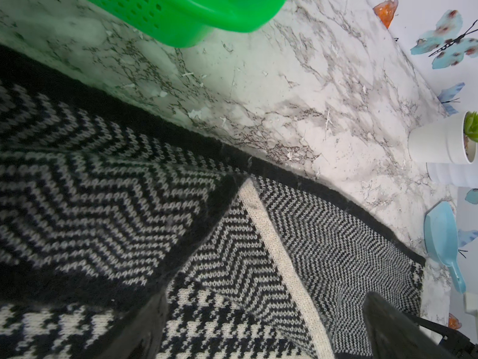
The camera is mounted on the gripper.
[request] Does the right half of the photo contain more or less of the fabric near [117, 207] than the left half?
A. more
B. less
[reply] B
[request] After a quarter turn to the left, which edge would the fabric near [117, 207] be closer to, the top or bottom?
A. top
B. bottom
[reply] B
